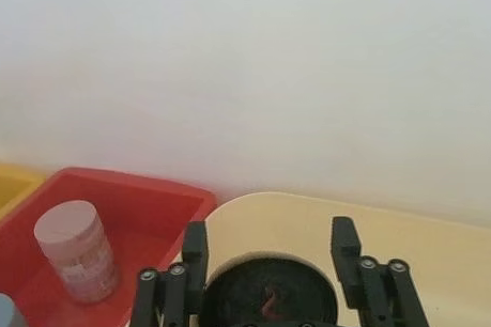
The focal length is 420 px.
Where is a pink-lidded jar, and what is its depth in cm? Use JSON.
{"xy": [70, 232], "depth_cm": 33.1}
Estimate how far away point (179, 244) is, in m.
0.325
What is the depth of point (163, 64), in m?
0.346
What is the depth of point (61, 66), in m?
0.379
